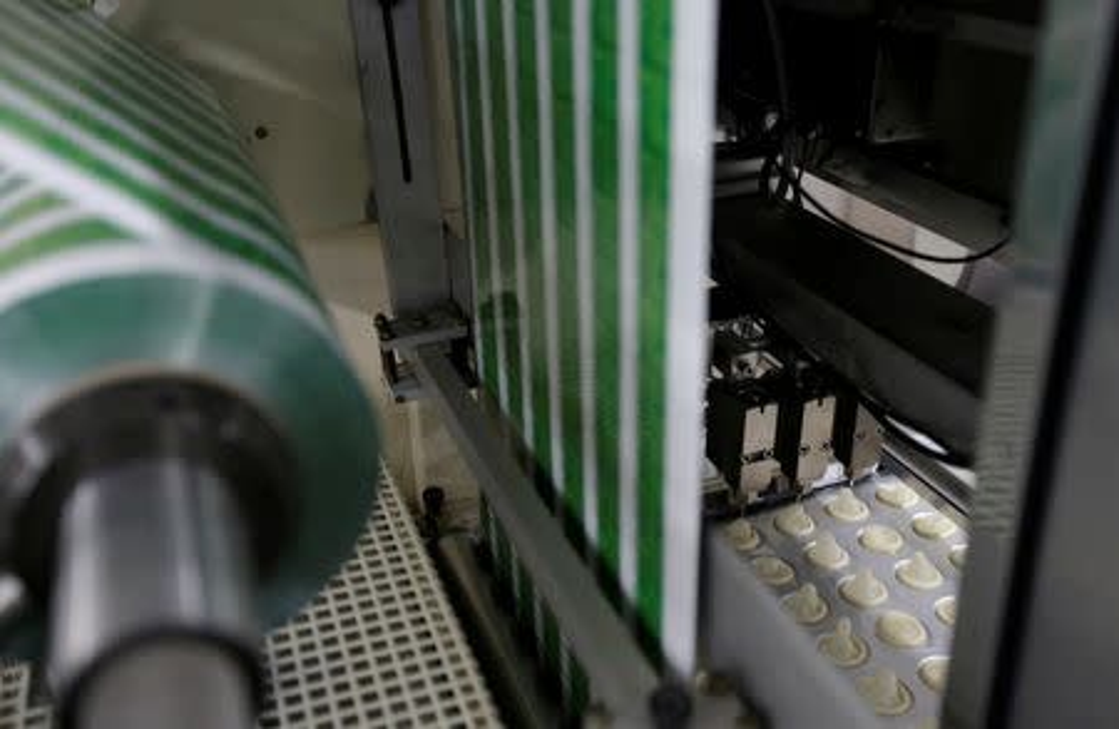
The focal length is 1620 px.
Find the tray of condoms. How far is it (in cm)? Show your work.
Location: (866, 585)
Edges: (806, 498), (941, 697)
Size in pixels = sqrt((941 - 806)**2 + (697 - 498)**2) = 240 px
Real size ~ 16.9 cm
Depth = focal length * real size / size in pixels = 1620 * 16.9 / 240 = 114.1 cm
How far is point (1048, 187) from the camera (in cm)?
62.0
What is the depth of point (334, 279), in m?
1.252
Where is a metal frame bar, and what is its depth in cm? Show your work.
Location: (545, 546)
Edges: (426, 347), (645, 720)
Size in pixels = sqrt((645 - 426)**2 + (720 - 347)**2) = 433 px
Real size ~ 23.4 cm
Depth = focal length * real size / size in pixels = 1620 * 23.4 / 433 = 87.5 cm
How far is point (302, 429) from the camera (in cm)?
67.3
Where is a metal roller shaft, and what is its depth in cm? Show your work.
Location: (152, 600)
Edges: (147, 461), (157, 725)
Size in pixels = sqrt((157 - 147)**2 + (725 - 461)**2) = 264 px
Real size ~ 9.8 cm
Depth = focal length * real size / size in pixels = 1620 * 9.8 / 264 = 60.1 cm
